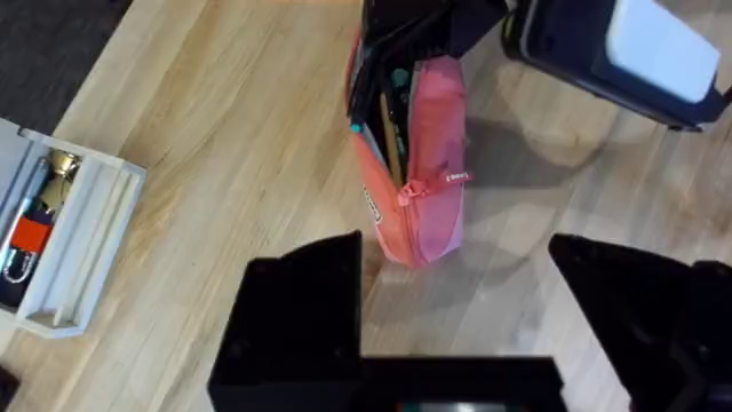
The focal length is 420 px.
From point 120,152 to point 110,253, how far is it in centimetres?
11.3

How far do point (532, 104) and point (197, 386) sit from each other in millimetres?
441

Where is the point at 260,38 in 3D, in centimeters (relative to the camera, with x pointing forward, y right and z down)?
(47.3, -11.6, -19.5)

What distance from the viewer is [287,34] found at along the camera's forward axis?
18.50 inches

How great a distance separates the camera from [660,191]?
0.400 metres

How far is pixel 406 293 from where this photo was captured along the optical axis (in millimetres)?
408

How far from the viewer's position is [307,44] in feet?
1.528

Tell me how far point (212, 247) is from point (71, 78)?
1.476 meters

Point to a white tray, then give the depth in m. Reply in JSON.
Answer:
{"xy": [57, 234], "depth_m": 0.413}

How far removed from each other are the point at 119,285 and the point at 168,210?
0.093 meters

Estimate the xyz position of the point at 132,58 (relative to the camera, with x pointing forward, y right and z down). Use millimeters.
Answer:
(485, -269, -176)

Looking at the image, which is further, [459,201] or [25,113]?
[25,113]

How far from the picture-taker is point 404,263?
0.383 metres

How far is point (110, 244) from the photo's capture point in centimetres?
43.9

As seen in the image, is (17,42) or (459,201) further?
(17,42)

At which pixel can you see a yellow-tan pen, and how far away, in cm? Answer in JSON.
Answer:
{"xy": [392, 140], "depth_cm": 39.4}

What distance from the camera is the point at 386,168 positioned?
0.334m

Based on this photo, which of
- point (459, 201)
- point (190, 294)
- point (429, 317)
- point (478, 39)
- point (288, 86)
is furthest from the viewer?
point (288, 86)

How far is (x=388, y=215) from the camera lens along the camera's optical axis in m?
0.353
